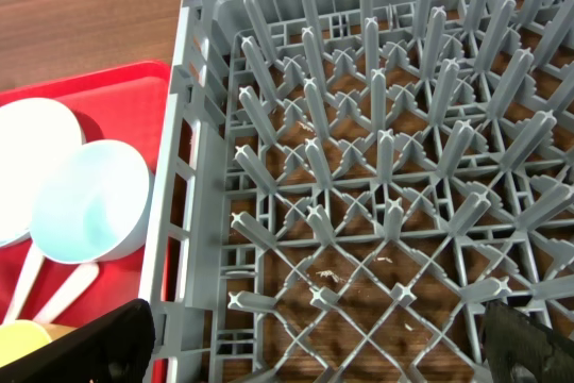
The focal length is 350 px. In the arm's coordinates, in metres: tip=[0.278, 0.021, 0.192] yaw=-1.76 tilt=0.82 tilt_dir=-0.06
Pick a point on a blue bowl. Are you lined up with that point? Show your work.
Blue bowl: at (87, 202)
Going straight down, the gripper lands at: (352, 325)
Gap right in the image ~ -0.271 m
Gap up in the image ~ 0.116 m
Image right, in the arm's axes = (cos(yaw), sin(yaw)) = (cos(-1.76), sin(-1.76)) = (-0.188, -0.982)
Image up, in the arm's axes = (-sin(yaw), cos(yaw)) = (0.982, -0.188)
Move = gap right * image right + gap up * image up = -0.271 * (-0.188, -0.982) + 0.116 * (0.982, -0.188) = (0.165, 0.244) m
New position = tip + move = (0.278, 0.021) + (0.165, 0.244) = (0.443, 0.265) m
Distance to move = sqrt(0.165**2 + 0.244**2) = 0.295 m
Lined up (within 0.02 m)? 0.295 >= 0.02, so no
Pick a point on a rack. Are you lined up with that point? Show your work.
Rack: at (385, 160)
Going straight down, the gripper lands at: (352, 325)
Gap right in the image ~ 0.031 m
Gap up in the image ~ 0.120 m
Image right, in the arm's axes = (cos(yaw), sin(yaw)) = (cos(-1.76), sin(-1.76)) = (-0.188, -0.982)
Image up, in the arm's axes = (-sin(yaw), cos(yaw)) = (0.982, -0.188)
Move = gap right * image right + gap up * image up = 0.031 * (-0.188, -0.982) + 0.120 * (0.982, -0.188) = (0.112, -0.053) m
New position = tip + move = (0.278, 0.021) + (0.112, -0.053) = (0.390, -0.032) m
Distance to move = sqrt(0.112**2 + (-0.053)**2) = 0.124 m
Lined up (within 0.02 m)? 0.124 >= 0.02, so no
